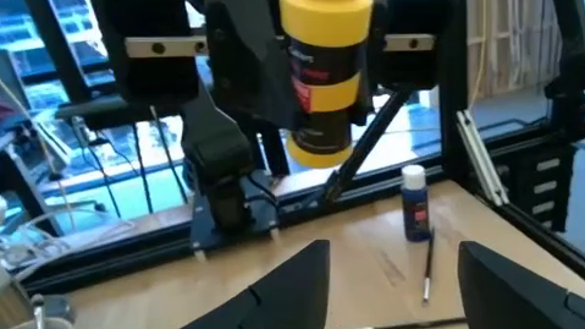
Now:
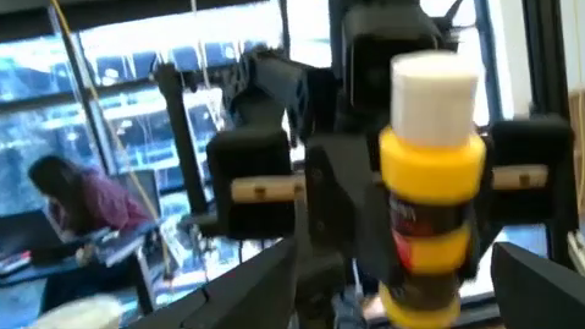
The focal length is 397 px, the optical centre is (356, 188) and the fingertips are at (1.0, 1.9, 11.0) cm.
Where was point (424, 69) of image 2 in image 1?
out of view
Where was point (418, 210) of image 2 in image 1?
[315, 56]
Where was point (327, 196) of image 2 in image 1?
[230, 51]
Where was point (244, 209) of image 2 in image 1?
[142, 67]
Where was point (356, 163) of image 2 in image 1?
[257, 20]
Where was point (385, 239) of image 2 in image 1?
[287, 89]
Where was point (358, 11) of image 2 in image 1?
out of view
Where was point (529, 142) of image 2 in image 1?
[419, 8]
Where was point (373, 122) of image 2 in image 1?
out of view
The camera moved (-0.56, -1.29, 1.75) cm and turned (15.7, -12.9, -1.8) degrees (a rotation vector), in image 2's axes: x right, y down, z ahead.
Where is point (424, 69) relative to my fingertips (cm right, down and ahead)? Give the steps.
Match in image 1: out of view, so can't triangulate
Estimated depth ≈ 11.3 cm
Right of the camera = (x - centre x) × depth / focal length = (424 - 356) × 11.3 / 397 = 1.9 cm
Down from the camera = (y - centre y) × depth / focal length = (69 - 188) × 11.3 / 397 = -3.4 cm
Offset = (right, down, depth) - fingertips = (1.9, -3.4, 11.3) - (1.0, 1.9, 11.0) = (0.9, -5.3, 0.3) cm
Is that point where the fingertips would close? no
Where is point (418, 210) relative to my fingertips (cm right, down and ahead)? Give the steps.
Match in image 1: (315, 56)
Lens distortion: small
Corrected for the turn = (315, 56) rotated by (-15.7, 12.9, 1.8) degrees = (407, 170)
Shift in y = 170 - 210 = -40 px
Pixels from centre = 170 - 188 = -18 px
Depth = (focal length × move down - pixels from centre × move ahead) / shift = (397 × (-1.29) - (-18) × 1.75) / (-40) = (-512.13 - (-31.5)) / (-40) = -480.63 / (-40) = 12.0 cm
Right of the camera = (x - centre x) × depth / focal length = (418 - 356) × 12.0 / 397 = 1.9 cm
Down from the camera = (y - centre y) × depth / focal length = (210 - 188) × 12.0 / 397 = 0.7 cm
Offset = (right, down, depth) - fingertips = (1.9, 0.7, 12.0) - (1.0, 1.9, 11.0) = (0.9, -1.2, 1.0) cm
Is that point where the fingertips would close? maybe
